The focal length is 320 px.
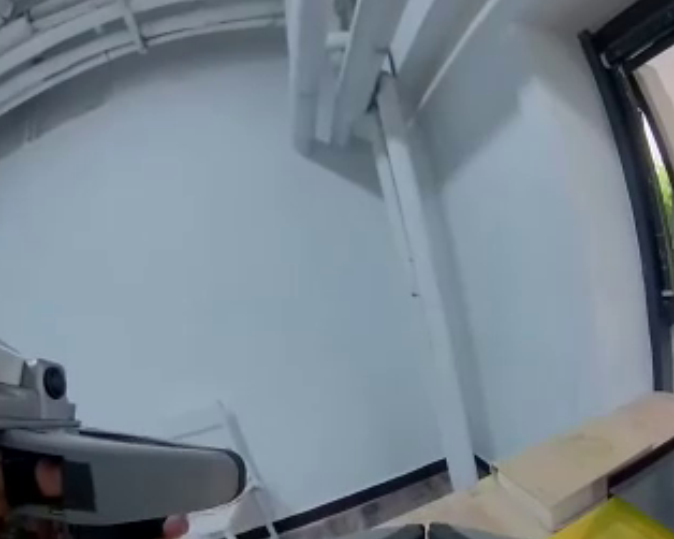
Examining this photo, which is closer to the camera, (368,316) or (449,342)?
(449,342)

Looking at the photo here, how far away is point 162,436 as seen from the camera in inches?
58.49

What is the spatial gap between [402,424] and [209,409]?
1.018 m

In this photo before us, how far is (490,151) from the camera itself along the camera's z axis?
105.5 centimetres

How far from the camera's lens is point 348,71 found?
1.297m

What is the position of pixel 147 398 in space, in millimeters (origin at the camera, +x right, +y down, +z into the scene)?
(-996, 583, 1538)

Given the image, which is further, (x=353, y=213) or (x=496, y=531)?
(x=353, y=213)

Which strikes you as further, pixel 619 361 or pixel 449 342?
pixel 449 342

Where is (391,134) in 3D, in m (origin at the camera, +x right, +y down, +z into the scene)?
(0.210, -0.582, 1.405)

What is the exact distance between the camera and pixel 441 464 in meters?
1.603

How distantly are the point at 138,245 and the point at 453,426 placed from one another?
177.4 centimetres

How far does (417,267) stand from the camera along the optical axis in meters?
1.332

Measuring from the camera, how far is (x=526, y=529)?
0.910 feet

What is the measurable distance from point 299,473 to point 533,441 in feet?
3.971

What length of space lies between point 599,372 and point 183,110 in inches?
88.96

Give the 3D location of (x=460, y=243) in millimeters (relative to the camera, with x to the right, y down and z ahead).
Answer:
(526, -130, 1381)

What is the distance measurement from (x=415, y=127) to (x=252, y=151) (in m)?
0.843

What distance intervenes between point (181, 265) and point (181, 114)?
843 mm

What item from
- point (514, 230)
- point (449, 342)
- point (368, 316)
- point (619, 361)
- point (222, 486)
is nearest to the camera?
point (222, 486)

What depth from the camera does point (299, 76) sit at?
1320 mm

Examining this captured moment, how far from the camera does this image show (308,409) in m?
1.596

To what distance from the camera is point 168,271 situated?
166.6cm

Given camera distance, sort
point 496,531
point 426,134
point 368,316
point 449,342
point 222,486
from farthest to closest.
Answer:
point 368,316, point 426,134, point 449,342, point 496,531, point 222,486
